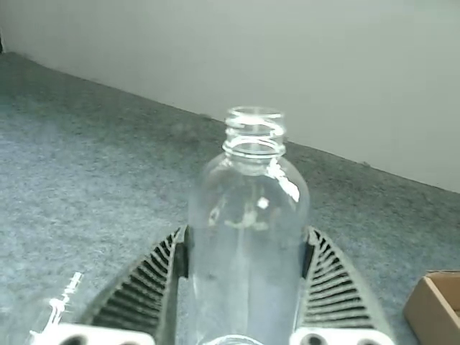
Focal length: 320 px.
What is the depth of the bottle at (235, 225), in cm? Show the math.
Real span ≈ 4.2 cm
Edges: (189, 225), (305, 227)
Apparent span = √((305 − 189)² + (227 − 225)²) = 116 px
Depth = focal length × real span / apparent span = 320 × 4.2 / 116 = 11.6 cm
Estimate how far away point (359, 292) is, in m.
0.09
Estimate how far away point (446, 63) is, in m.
0.35
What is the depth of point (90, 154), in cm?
37.7
